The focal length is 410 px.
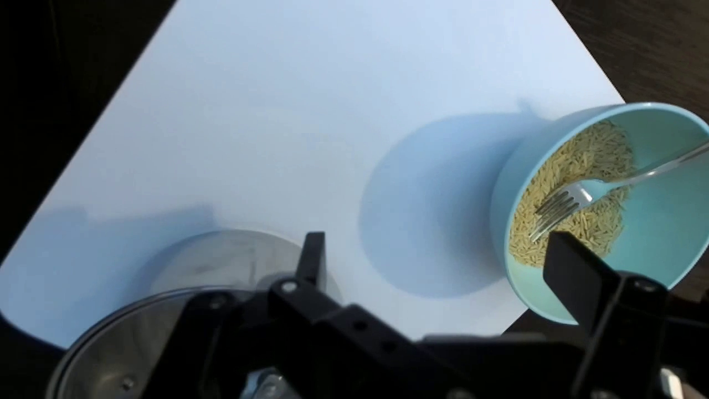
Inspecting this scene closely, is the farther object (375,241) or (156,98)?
(375,241)

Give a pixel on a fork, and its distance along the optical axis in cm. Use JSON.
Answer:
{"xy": [579, 194], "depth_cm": 28.2}

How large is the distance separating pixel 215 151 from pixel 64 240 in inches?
4.58

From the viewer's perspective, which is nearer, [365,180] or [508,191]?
[508,191]

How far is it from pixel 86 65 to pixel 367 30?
0.709 m

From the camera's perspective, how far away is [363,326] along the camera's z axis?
0.091 m

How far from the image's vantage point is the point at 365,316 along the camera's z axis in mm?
95

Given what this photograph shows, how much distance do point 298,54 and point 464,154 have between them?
13.5cm

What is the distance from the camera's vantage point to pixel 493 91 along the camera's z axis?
0.284 meters

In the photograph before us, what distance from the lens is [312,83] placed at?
0.264 meters

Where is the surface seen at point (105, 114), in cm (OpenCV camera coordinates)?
(-15.6, -5.4, 25.1)

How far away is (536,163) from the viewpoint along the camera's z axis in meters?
0.229

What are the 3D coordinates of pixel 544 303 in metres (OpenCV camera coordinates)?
(0.126, 0.069, 0.275)

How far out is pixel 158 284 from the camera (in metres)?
0.276

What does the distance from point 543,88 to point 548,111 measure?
0.68 inches

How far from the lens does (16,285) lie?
0.898ft

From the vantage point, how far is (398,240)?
0.310 metres
